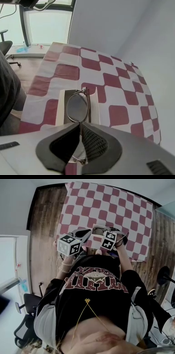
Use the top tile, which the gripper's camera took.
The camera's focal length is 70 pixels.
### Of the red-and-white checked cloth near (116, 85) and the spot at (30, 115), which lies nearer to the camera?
the spot at (30, 115)

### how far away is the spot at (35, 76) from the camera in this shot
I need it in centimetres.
18.0 cm

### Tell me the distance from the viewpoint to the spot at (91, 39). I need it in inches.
42.3 in

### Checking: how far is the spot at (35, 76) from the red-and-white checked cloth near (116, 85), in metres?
0.296 m

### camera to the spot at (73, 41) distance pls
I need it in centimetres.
105.1 cm

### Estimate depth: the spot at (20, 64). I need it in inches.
35.5 in

